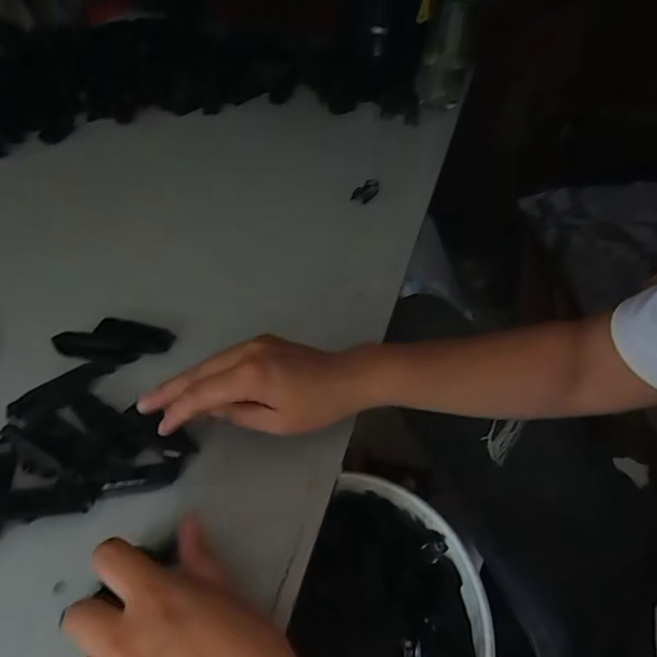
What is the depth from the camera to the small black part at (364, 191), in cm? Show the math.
Opposite edges: (352, 201), (378, 180)
Real span parallel to the image plane ≈ 4.1 cm
Span in pixels = √((378 - 352)² + (201 - 180)²) = 33 px
Focal length ≈ 480 px
Depth = focal length × real span / span in pixels = 480 × 4.1 / 33 = 59.6 cm
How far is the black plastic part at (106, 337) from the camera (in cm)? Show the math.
Opposite edges: (58, 333), (169, 349)
Real span parallel to the image plane ≈ 9.4 cm
Span in pixels = √((169 - 58)² + (349 - 333)²) = 112 px
Depth = focal length × real span / span in pixels = 480 × 9.4 / 112 = 40.3 cm
